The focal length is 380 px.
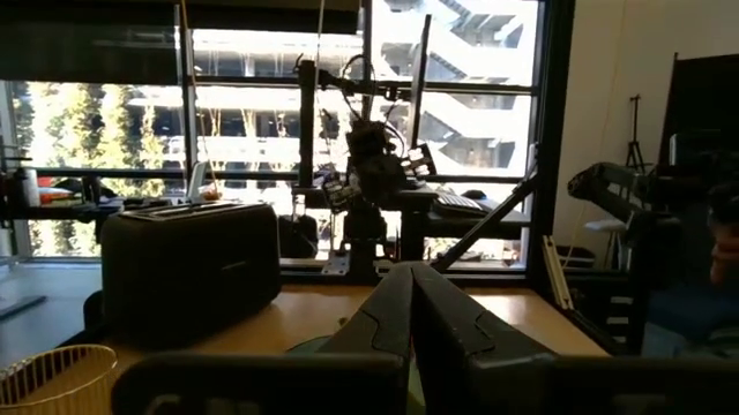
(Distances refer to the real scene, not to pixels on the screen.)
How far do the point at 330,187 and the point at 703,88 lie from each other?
143.03 inches

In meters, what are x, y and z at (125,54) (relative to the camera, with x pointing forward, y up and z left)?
(3.027, 1.286, 2.028)

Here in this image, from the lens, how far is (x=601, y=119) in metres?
3.234

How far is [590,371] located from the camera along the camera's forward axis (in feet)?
0.115

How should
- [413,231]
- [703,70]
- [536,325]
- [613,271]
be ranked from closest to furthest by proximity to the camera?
1. [536,325]
2. [613,271]
3. [413,231]
4. [703,70]

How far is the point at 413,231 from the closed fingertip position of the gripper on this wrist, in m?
1.060

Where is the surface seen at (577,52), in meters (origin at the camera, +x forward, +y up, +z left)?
(3.180, 1.369, -1.760)

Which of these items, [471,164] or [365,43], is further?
[471,164]

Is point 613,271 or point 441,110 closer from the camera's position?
point 613,271

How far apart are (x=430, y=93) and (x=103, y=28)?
9.084 ft

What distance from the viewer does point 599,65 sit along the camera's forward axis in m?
3.174

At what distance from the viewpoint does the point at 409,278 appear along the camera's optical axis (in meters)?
0.093

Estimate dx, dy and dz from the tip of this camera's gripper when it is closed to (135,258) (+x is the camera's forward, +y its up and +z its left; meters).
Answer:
(0.357, -0.040, 0.309)

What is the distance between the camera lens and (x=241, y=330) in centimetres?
56.2

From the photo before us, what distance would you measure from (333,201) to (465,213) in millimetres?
725

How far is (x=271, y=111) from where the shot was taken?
127.66 inches

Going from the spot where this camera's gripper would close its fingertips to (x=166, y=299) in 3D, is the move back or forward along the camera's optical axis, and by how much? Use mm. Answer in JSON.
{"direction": "forward", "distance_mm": 362}

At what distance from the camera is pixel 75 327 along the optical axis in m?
2.325

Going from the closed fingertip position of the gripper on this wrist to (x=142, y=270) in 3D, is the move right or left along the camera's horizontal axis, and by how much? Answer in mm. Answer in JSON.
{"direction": "left", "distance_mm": 299}

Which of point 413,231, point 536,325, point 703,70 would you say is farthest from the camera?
point 703,70

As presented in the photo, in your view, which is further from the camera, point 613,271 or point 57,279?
point 57,279

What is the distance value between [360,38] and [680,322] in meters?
2.807

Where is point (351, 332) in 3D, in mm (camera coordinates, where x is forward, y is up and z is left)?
(65, -21, 4)

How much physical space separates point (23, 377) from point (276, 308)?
0.323 meters

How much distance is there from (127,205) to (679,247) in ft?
7.752

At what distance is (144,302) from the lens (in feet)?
1.545

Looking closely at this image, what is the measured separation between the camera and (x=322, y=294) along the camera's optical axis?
71.7cm
